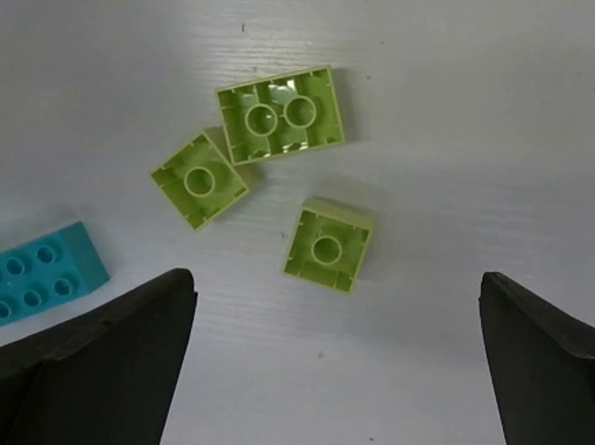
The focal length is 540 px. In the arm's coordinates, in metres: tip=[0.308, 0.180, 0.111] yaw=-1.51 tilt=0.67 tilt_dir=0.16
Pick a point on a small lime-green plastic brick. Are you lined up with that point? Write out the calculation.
Small lime-green plastic brick: at (333, 232)
Where the gripper would land if lowered vertically: (358, 221)
Gap right in the image: about -0.010 m
Gap up in the image: about -0.005 m
Image right, in the arm's axes = (cos(yaw), sin(yaw)) = (cos(-1.51), sin(-1.51)) = (0.061, -0.998)
Image up, in the arm's axes = (-sin(yaw), cos(yaw)) = (0.998, 0.061)
Move = gap right * image right + gap up * image up = -0.010 * (0.061, -0.998) + (-0.005) * (0.998, 0.061) = (-0.006, 0.010) m
Goal = tip + move = (0.308, 0.180) + (-0.006, 0.010) = (0.302, 0.190) m
Distance to move = sqrt((-0.006)^2 + 0.010^2) = 0.012 m
Lined up (within 0.02 m)? 0.012 < 0.02, so yes
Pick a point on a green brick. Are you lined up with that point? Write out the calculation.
Green brick: at (286, 114)
Where the gripper would land if lowered vertically: (358, 221)
Gap right in the image: about -0.028 m
Gap up in the image: about 0.044 m
Image right, in the arm's axes = (cos(yaw), sin(yaw)) = (cos(-1.51), sin(-1.51)) = (0.061, -0.998)
Image up, in the arm's axes = (-sin(yaw), cos(yaw)) = (0.998, 0.061)
Move = gap right * image right + gap up * image up = -0.028 * (0.061, -0.998) + 0.044 * (0.998, 0.061) = (0.042, 0.031) m
Goal = tip + move = (0.308, 0.180) + (0.042, 0.031) = (0.350, 0.211) m
Distance to move = sqrt(0.042^2 + 0.031^2) = 0.052 m
Lined up (within 0.02 m)? 0.052 >= 0.02, so no
